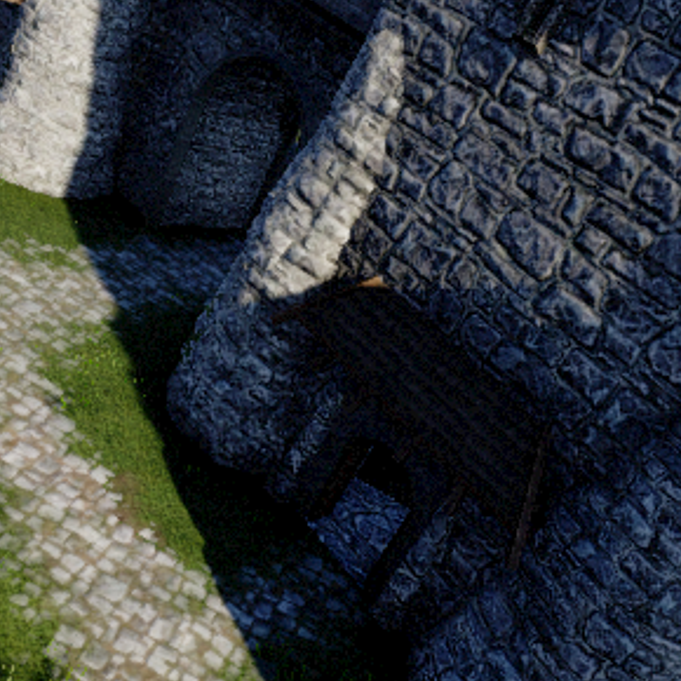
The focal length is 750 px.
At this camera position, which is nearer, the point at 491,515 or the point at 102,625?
the point at 102,625

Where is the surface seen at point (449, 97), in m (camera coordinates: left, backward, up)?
(-1.91, -12.66, 4.20)

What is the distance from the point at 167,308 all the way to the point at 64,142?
6188 mm

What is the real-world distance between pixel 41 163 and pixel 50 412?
986 cm

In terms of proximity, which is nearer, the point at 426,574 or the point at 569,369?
the point at 569,369

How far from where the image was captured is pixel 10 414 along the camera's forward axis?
48.5ft

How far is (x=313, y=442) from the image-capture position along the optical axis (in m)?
15.2

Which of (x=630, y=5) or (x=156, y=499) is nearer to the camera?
(x=630, y=5)

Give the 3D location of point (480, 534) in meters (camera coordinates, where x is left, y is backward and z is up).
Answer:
(-2.46, -12.99, -3.33)

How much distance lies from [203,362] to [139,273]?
20.0 feet

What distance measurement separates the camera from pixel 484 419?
12.2 m

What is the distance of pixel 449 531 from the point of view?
13401 millimetres

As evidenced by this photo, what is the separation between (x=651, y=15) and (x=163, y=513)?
1173 centimetres

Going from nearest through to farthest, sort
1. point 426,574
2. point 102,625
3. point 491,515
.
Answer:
1. point 102,625
2. point 491,515
3. point 426,574

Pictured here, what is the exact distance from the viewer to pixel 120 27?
2124 centimetres

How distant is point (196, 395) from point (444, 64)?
841 centimetres

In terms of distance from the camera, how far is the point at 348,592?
1465cm

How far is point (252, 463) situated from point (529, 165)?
8.53m

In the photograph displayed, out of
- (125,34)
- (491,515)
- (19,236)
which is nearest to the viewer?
(491,515)

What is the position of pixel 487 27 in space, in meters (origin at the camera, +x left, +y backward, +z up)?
(-2.46, -12.08, 5.20)

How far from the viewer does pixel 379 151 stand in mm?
13675

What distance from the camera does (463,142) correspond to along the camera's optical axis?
12.6 m

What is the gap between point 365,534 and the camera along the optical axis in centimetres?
1624
